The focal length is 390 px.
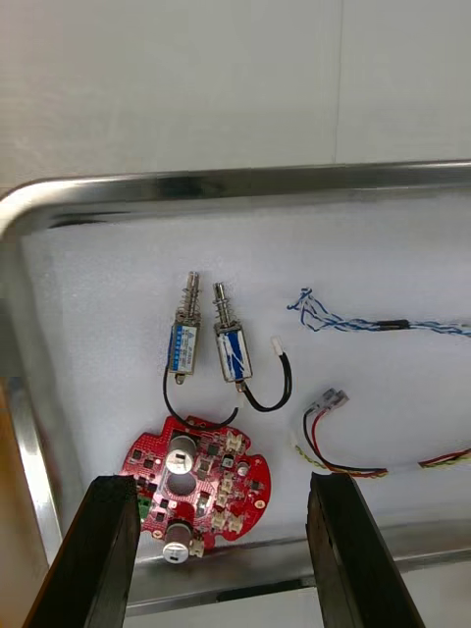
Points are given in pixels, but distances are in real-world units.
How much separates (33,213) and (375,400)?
218 mm

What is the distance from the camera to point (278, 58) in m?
0.185

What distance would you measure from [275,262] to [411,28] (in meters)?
0.134

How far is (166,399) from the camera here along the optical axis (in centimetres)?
21.7

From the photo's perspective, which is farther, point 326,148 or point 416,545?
point 416,545

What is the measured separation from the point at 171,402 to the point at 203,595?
0.413 ft

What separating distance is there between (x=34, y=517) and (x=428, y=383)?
0.259 meters

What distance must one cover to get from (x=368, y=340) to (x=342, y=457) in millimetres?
83

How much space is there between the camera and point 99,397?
0.217 m

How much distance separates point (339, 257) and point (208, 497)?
6.41 inches

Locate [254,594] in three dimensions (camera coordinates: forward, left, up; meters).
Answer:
(0.243, -0.018, -0.185)

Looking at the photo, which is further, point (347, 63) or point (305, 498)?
point (305, 498)

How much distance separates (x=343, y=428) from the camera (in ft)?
0.810

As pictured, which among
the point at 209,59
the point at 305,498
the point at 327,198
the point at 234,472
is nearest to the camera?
the point at 209,59

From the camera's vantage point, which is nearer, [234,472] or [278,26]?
[278,26]

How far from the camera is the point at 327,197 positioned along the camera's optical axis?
8.01 inches

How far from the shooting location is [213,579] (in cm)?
24.3

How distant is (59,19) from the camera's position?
0.168m

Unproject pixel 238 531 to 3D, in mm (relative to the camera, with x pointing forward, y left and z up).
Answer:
(239, -8, -142)

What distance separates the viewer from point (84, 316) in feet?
0.666

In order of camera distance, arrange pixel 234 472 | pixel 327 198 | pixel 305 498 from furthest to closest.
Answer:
pixel 305 498 → pixel 234 472 → pixel 327 198

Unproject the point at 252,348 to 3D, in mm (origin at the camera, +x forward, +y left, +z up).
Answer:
(222, -15, -25)

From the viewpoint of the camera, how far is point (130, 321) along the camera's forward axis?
0.680 ft
